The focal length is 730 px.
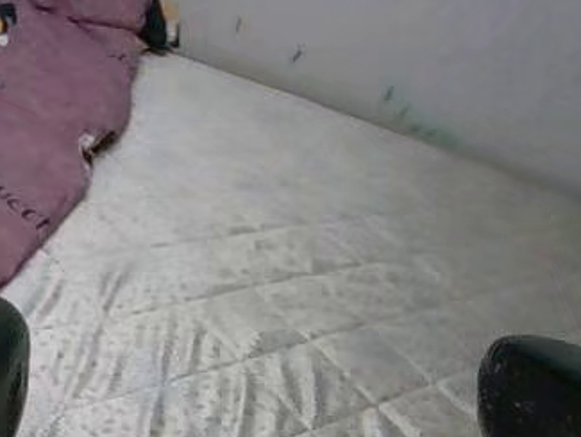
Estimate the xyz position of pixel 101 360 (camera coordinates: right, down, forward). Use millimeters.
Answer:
(-162, 120, 600)

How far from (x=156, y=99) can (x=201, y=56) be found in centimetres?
26.1

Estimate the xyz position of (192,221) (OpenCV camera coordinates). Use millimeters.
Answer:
(-116, 3, 848)

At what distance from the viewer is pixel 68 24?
113.0 centimetres

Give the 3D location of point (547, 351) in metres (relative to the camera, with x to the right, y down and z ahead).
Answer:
(0.031, 0.016, 0.092)

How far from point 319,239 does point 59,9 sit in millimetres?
583

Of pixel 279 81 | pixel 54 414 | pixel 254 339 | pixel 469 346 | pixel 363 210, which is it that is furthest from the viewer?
pixel 279 81

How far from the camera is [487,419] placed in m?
0.101

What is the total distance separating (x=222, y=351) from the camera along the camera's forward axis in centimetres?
66.8

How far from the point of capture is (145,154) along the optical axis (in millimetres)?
940

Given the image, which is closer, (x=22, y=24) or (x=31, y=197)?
(x=31, y=197)

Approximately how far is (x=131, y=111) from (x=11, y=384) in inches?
37.78

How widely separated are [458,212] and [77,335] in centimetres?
70.2

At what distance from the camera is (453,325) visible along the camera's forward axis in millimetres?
859

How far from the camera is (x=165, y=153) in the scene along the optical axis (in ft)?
3.165

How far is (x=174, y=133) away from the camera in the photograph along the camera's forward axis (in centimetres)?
102.5

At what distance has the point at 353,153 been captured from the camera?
1194 mm

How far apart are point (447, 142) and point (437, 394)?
29.23 inches

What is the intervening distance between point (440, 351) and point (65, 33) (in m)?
0.714

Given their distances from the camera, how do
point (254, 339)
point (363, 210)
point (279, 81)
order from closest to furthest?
point (254, 339)
point (363, 210)
point (279, 81)

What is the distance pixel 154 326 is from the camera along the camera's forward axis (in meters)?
0.664

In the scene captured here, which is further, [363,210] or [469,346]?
[363,210]

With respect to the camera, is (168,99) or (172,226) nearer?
(172,226)
